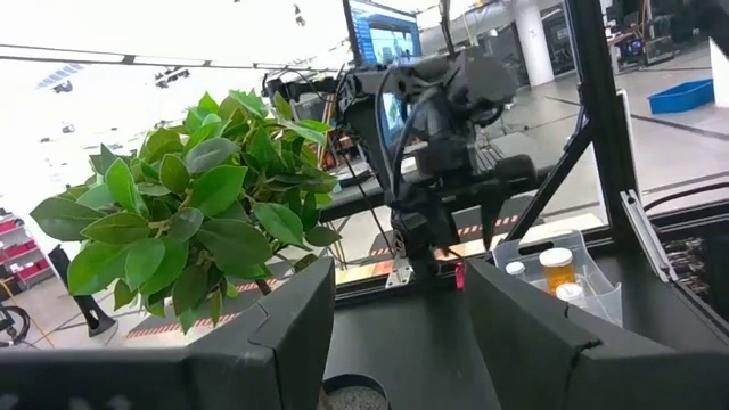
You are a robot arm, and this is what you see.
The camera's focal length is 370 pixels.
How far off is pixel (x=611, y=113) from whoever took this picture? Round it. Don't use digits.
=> Fifty-seven centimetres
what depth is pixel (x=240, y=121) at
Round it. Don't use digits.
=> Thirty-one centimetres
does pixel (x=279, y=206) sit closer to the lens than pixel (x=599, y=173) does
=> Yes
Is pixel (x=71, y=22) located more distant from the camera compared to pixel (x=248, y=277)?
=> Yes
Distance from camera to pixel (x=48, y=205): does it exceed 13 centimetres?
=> Yes
